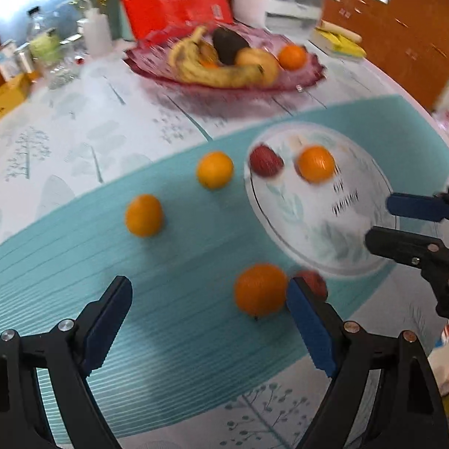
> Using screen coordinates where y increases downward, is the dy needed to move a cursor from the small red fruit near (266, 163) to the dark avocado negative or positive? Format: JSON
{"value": "negative"}
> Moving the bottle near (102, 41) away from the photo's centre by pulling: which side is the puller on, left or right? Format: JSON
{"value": "left"}
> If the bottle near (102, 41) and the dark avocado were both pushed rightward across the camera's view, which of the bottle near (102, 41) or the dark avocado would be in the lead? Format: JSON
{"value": "the dark avocado"}
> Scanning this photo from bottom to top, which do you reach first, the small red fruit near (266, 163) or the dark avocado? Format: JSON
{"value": "the small red fruit"}
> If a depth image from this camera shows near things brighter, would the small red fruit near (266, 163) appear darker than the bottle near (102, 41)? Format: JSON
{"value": "no"}
